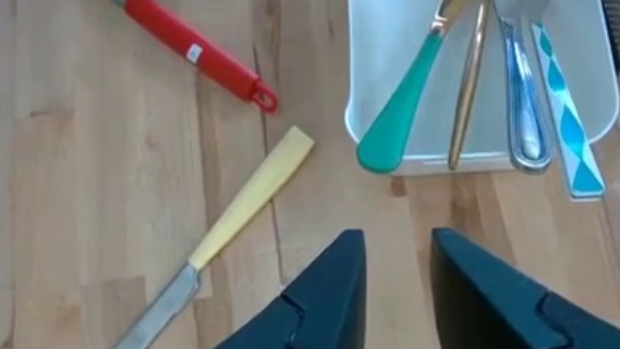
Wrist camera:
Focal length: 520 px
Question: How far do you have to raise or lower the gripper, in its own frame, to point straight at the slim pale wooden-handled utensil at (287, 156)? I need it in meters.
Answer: Down 0.054 m

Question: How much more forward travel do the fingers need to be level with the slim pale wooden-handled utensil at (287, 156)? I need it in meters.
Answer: Around 0.217 m

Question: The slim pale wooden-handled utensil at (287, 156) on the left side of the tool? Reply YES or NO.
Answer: YES

